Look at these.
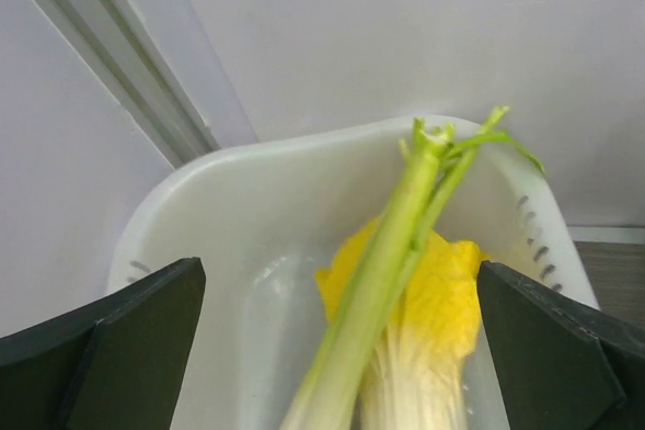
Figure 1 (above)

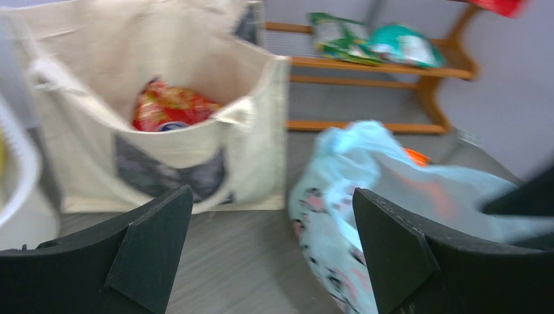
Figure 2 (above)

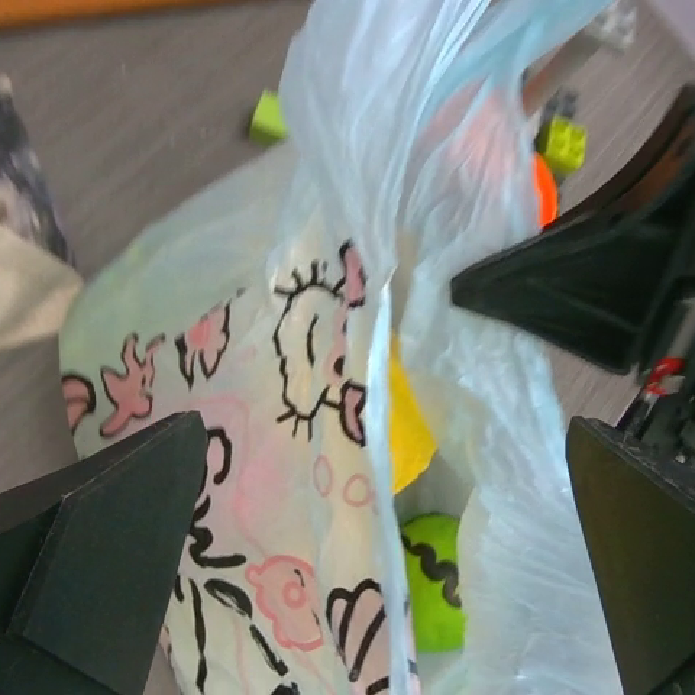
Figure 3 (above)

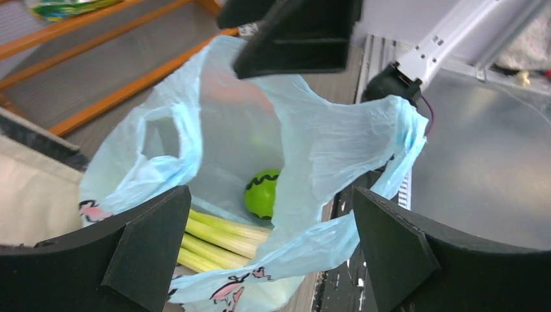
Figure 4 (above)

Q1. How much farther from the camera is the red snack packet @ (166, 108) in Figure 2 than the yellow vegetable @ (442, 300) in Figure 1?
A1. 18.4 cm

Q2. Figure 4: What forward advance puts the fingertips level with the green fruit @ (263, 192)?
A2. around 14.4 cm

